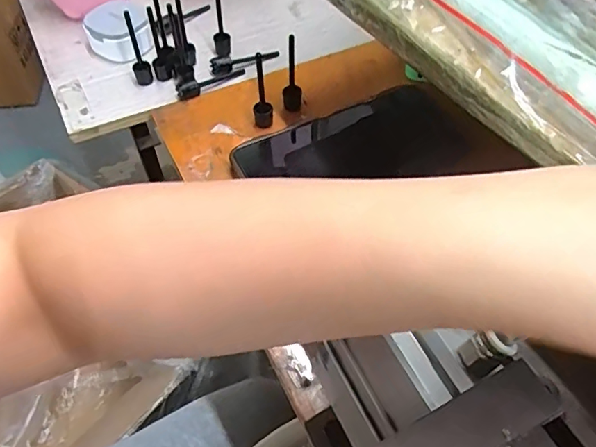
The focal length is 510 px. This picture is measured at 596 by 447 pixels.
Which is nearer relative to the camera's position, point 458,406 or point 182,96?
point 458,406

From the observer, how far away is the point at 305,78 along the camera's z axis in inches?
16.31

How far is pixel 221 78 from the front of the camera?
43.0cm

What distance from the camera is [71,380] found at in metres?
0.895

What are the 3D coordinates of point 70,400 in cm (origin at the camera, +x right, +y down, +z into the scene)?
(-39.7, 30.9, 88.5)

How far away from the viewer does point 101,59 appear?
0.447 m

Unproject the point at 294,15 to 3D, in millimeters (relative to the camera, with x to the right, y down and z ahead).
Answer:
(-3, -205, 499)

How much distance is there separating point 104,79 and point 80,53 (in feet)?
0.144

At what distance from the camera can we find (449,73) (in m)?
0.234

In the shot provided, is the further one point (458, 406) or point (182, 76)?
point (182, 76)

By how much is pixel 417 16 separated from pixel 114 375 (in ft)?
2.757

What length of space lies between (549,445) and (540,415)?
7.1 cm

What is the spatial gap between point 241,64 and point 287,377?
0.902 feet

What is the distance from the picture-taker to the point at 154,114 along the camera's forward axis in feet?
1.354

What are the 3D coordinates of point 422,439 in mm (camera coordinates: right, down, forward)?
(41, 72, 168)

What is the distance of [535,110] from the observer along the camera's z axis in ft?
0.685

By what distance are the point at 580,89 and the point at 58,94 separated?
0.376 metres

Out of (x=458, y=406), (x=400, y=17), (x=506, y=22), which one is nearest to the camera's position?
(x=458, y=406)

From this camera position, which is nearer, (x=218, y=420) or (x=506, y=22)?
(x=506, y=22)

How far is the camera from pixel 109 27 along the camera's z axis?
1.543ft

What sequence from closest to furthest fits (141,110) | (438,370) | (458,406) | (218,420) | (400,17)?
1. (458,406)
2. (438,370)
3. (400,17)
4. (141,110)
5. (218,420)

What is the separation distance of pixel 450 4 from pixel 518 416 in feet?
0.611

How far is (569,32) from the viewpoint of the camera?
22.7 centimetres
